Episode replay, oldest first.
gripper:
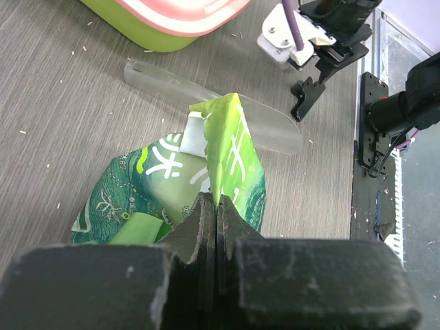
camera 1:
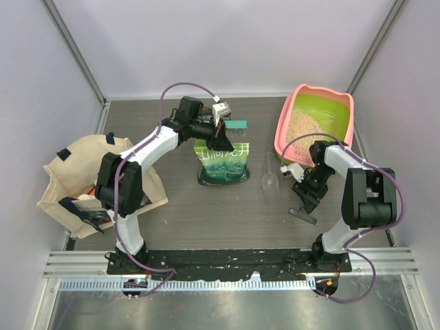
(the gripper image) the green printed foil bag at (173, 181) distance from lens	0.163 meters
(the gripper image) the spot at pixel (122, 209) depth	0.176 meters
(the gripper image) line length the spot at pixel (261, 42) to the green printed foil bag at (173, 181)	0.193 meters
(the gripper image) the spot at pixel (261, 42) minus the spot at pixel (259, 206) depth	0.076 meters
